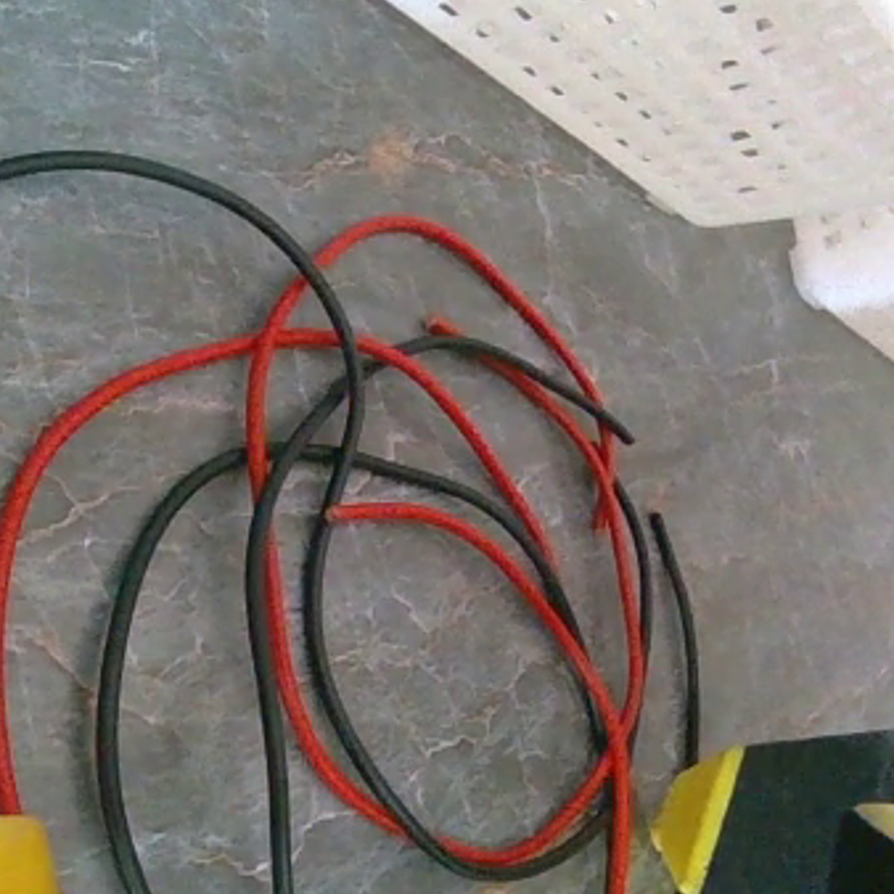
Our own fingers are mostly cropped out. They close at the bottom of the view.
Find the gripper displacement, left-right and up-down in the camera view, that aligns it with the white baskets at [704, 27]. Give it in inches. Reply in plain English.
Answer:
2.3 inches to the right and 2.4 inches up to line up with the white baskets at [704, 27].
